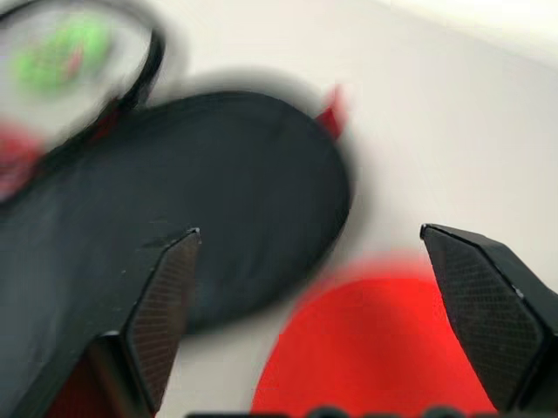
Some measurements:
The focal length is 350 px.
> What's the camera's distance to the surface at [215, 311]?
Close to 19.3cm.
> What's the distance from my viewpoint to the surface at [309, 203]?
Depth: 22.8cm.
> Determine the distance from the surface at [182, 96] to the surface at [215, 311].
About 17.4cm, straight-line.
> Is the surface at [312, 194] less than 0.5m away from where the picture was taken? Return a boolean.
true
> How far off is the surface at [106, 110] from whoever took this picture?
The depth is 24.9cm.
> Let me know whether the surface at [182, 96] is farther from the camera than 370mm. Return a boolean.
false
